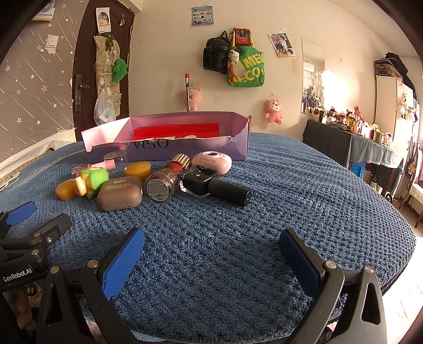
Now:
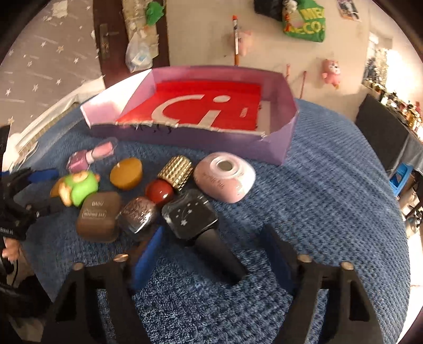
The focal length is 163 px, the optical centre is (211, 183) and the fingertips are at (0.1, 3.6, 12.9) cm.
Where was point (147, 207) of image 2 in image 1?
[171, 171]
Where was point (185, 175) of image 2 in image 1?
[187, 163]
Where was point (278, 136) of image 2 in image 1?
[240, 137]
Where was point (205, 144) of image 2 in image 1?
[192, 153]
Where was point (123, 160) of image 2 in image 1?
[132, 163]
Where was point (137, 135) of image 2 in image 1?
[135, 155]
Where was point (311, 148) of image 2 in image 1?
[263, 152]
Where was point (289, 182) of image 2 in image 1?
[254, 165]
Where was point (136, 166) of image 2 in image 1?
[146, 163]
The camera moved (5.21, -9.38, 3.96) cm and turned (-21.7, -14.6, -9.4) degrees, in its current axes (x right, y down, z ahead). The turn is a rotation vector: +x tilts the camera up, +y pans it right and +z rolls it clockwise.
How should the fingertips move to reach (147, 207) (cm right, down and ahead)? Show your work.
In image 1: (171, 171)
Lens distortion: small
Corrected for the turn = (171, 171) rotated by (21.7, 14.6, 9.4) degrees = (220, 101)
Disparity in y = 101 - 207 = -106 px
Pixels from centre = 101 - 183 = -82 px
Depth = (focal length × move down - pixels from centre × move ahead) / disparity = (163 × (-9.38) - (-82) × 3.96) / (-106) = (-1528.94 - (-324.72)) / (-106) = -1204.22 / (-106) = 11.4 cm
Right of the camera ≈ -4.8 cm
Down from the camera ≈ 1.7 cm
From the fingertips = (right, down, depth) - fingertips = (-4.8, 1.7, 11.4) - (0.1, 3.6, 12.9) = (-4.9, -1.9, -1.5) cm
Would the fingertips close on that exact spot? no
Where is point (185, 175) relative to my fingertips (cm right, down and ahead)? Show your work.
In image 1: (187, 163)
Lens distortion: small
Corrected for the turn = (187, 163) rotated by (21.7, 14.6, 9.4) degrees = (238, 93)
Disparity in y = 93 - 175 = -82 px
Pixels from centre = 93 - 183 = -90 px
Depth = (focal length × move down - pixels from centre × move ahead) / disparity = (163 × (-9.38) - (-90) × 3.96) / (-82) = (-1528.94 - (-356.4)) / (-82) = -1172.54 / (-82) = 14.3 cm
Right of the camera = (x - centre x) × depth / focal length = (185 - 211) × 14.3 / 163 = -2.3 cm
Down from the camera = (y - centre y) × depth / focal length = (175 - 183) × 14.3 / 163 = -0.7 cm
From the fingertips = (right, down, depth) - fingertips = (-2.3, -0.7, 14.3) - (0.1, 3.6, 12.9) = (-2.4, -4.3, 1.4) cm
Would the fingertips close on that exact spot? no
